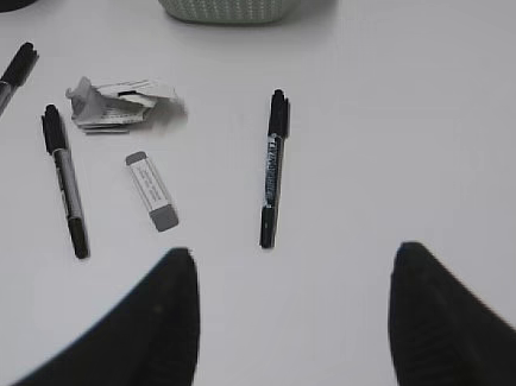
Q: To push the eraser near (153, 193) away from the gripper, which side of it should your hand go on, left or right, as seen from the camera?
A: right
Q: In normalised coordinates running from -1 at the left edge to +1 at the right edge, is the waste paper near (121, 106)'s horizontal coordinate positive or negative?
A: negative
